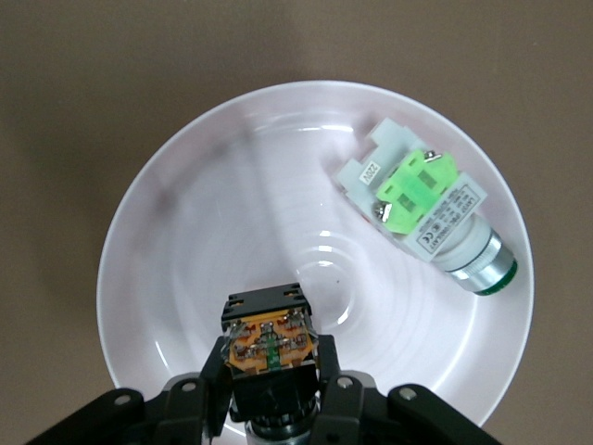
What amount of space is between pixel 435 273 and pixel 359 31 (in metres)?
0.11

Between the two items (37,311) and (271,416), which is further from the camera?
(37,311)

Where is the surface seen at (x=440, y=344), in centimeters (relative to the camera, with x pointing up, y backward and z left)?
(-5.8, -17.2, -6.8)

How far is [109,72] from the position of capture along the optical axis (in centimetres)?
14.8

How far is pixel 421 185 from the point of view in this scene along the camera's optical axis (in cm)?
13.4

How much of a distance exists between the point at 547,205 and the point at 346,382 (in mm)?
133

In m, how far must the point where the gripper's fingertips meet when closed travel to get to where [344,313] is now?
0.04

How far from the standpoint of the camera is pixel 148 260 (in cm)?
15.4

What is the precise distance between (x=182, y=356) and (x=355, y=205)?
0.10 meters

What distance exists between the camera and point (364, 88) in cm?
13.8

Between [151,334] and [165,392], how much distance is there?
0.142ft

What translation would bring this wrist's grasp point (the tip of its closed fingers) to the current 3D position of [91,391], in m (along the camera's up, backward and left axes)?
(-0.018, -0.001, 0.085)

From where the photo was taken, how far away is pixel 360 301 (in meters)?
0.17

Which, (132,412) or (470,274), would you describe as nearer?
(132,412)

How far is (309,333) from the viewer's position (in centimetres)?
13.5

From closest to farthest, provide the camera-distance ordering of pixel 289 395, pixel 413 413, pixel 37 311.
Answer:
pixel 413 413
pixel 289 395
pixel 37 311

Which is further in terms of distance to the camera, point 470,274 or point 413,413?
point 470,274

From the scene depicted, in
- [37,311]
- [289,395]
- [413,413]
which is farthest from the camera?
[37,311]

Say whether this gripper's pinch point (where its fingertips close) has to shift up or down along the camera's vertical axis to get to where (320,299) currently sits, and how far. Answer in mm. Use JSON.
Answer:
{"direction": "up", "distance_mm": 25}

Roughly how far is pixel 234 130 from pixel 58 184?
8.0 cm

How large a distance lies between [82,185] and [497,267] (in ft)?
0.58

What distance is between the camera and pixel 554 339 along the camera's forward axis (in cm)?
18.2

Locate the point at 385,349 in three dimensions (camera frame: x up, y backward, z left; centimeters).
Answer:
(-6.0, -17.1, -4.2)

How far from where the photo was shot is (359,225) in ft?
0.53

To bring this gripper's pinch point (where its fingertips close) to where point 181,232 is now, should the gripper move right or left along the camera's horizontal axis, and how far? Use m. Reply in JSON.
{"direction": "left", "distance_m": 0.040}

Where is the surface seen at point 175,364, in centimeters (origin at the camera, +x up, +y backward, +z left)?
(-6.4, -16.2, 5.6)

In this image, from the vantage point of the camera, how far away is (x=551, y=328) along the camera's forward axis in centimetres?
18.1
